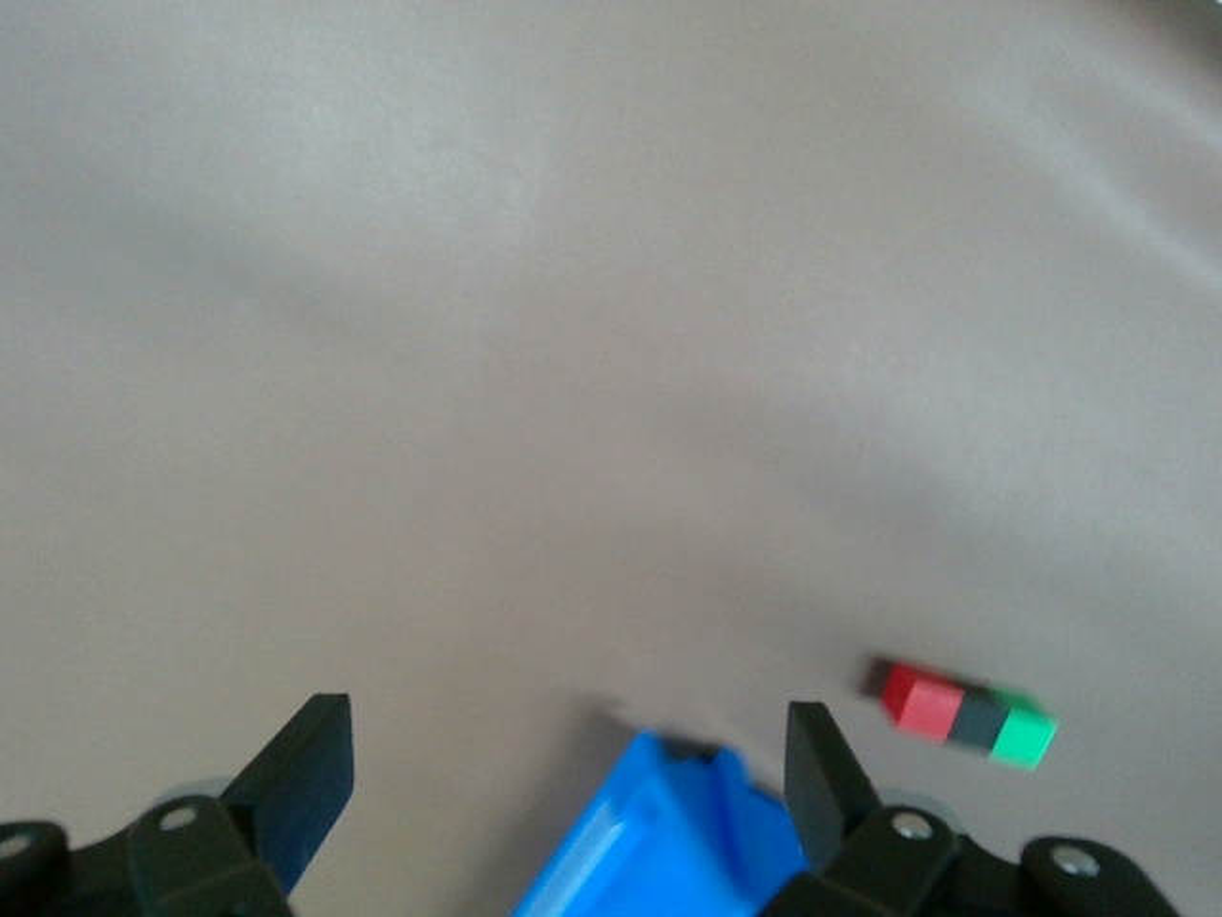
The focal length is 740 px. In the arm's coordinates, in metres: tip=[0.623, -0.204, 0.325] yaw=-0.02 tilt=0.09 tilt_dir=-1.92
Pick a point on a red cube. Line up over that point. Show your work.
Red cube: pixel (923, 702)
Spot straight below the gripper: (614, 478)
Error right in the image ≈ 0.199 m
Error up in the image ≈ -0.145 m
Image right, in the arm's axes = (cos(yaw), sin(yaw)) = (cos(-0.02), sin(-0.02)) = (1.000, -0.020)
Image up, in the arm's axes = (-sin(yaw), cos(yaw)) = (0.020, 1.000)
Move = error right * image right + error up * image up = 0.199 * (1.000, -0.020) + (-0.145) * (0.020, 1.000) = (0.196, -0.149) m
Goal = tip + move = (0.623, -0.204) + (0.196, -0.149) = (0.819, -0.353) m
Length of the move = sqrt(0.196^2 + (-0.149)^2) = 0.246 m
Lined up already (within 0.02 m)? 0.246 >= 0.02, so no
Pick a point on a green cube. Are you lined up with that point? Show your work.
Green cube: pixel (1028, 730)
Spot straight below the gripper: (614, 478)
Error right in the image ≈ 0.268 m
Error up in the image ≈ -0.165 m
Image right, in the arm's axes = (cos(yaw), sin(yaw)) = (cos(-0.02), sin(-0.02)) = (1.000, -0.020)
Image up, in the arm's axes = (-sin(yaw), cos(yaw)) = (0.020, 1.000)
Move = error right * image right + error up * image up = 0.268 * (1.000, -0.020) + (-0.165) * (0.020, 1.000) = (0.265, -0.170) m
Goal = tip + move = (0.623, -0.204) + (0.265, -0.170) = (0.888, -0.374) m
Length of the move = sqrt(0.265^2 + (-0.170)^2) = 0.315 m
Lined up (within 0.02 m)? 0.315 >= 0.02, so no
